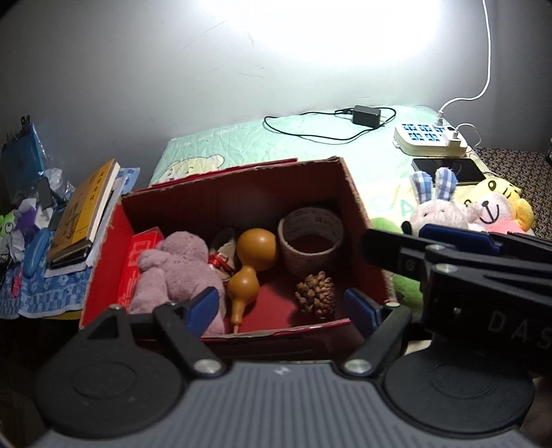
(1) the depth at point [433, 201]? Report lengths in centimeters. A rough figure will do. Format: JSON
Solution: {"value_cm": 28}
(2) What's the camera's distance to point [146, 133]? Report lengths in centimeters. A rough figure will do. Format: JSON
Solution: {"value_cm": 59}
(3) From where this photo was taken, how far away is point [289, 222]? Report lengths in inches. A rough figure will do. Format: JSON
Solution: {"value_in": 13}
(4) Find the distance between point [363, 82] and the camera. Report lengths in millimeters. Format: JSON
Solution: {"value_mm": 562}
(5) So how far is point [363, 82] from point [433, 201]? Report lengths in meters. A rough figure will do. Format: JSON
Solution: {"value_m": 0.45}
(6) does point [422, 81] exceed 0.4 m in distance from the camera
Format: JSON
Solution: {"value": true}
